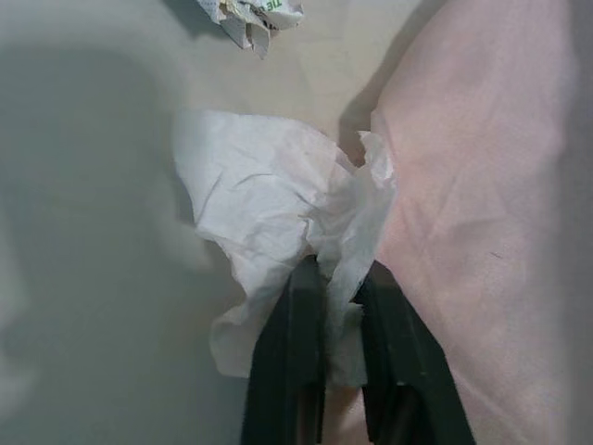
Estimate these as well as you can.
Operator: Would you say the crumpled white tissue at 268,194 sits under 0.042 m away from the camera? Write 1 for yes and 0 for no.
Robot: 0
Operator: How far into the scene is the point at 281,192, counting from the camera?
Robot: Depth: 0.098 m.
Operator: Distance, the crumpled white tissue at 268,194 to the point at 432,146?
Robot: About 0.053 m apart.
